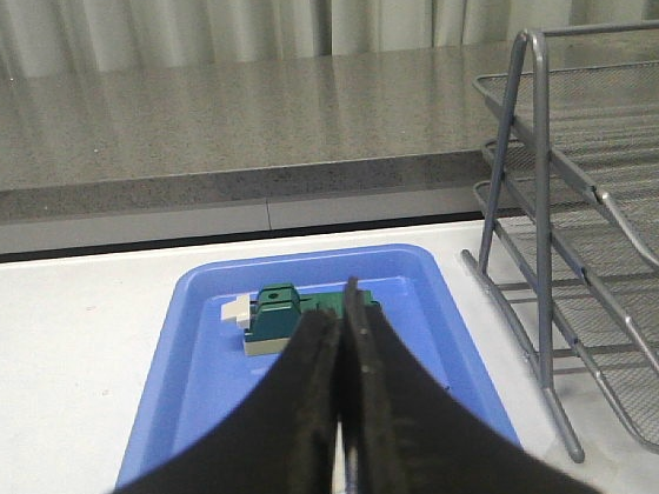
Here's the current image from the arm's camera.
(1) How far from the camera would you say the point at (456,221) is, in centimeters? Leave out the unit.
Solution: 72.7
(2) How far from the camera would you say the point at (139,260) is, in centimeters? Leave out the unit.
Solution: 69.4
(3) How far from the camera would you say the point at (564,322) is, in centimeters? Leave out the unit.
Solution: 41.8
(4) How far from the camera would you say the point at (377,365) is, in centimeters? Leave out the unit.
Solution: 9.1
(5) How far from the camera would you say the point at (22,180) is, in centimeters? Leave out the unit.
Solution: 68.4
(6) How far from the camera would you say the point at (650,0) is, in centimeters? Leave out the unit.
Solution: 114.1
